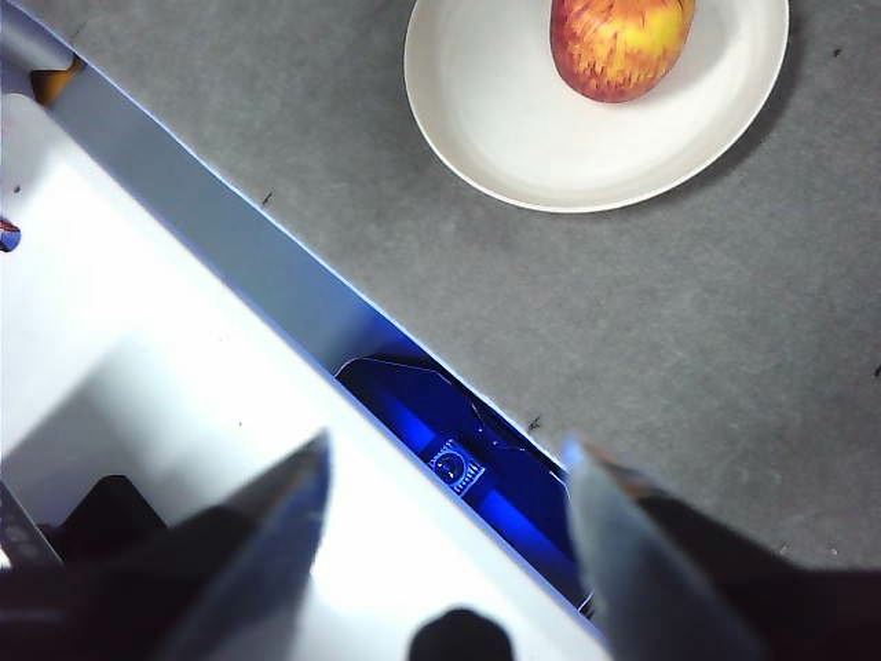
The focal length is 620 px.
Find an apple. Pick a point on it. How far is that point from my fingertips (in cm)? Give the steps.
Where the fingertips would meet: at (451, 448), depth ≈ 13.4 cm
Apple: at (613, 47), depth ≈ 29.3 cm
Forward = object depth - fingertip depth = 29.3 - 13.4 = 15.9 cm
Right of the fingertips ≈ 7.6 cm
Down from the fingertips ≈ -15.8 cm
Total distance = √(forward² + right² + down²) = √(15.9² + 7.6² + (-15.8)²) = 23.7 cm
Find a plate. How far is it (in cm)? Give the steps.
Location: (543, 148)
Edges: (410, 106), (761, 106)
Size in the image = 761 - 410 = 351 px
Real size ≈ 18.7 cm
Depth = focal length · real size / size in the image = 620 · 18.7 / 351 = 33.0 cm
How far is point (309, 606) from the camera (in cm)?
35.7
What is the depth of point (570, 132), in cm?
35.4
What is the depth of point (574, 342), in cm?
33.5
